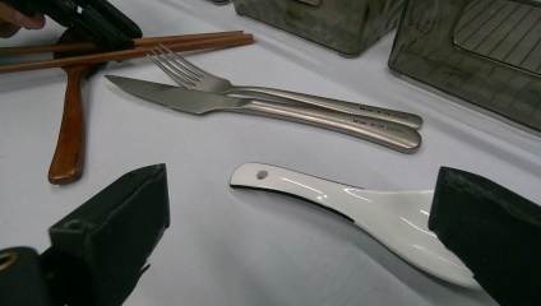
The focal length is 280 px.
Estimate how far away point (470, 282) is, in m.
0.105
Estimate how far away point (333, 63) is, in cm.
21.5
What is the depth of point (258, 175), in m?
0.152
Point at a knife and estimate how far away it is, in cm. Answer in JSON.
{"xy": [389, 134], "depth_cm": 16.1}
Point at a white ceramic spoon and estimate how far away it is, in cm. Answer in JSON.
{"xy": [389, 213], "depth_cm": 13.1}
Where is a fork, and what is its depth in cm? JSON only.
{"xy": [192, 78], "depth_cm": 21.3}
